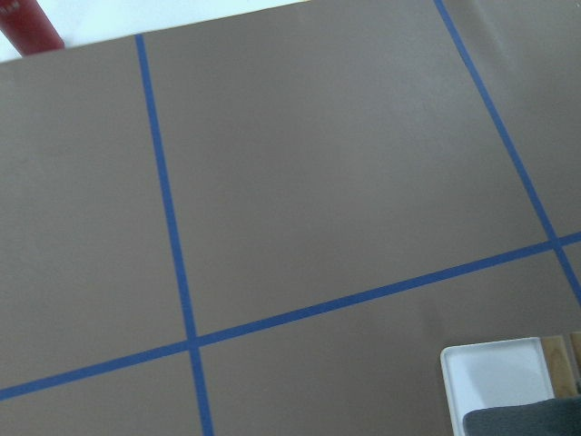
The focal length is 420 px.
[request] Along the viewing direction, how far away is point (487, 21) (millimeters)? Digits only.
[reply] 560
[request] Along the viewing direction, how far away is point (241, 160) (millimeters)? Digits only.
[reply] 486
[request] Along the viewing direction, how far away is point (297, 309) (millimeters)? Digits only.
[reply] 434
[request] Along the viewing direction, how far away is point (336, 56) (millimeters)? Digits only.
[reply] 536
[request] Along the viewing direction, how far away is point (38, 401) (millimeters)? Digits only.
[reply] 399
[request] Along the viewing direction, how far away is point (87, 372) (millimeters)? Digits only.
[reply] 409
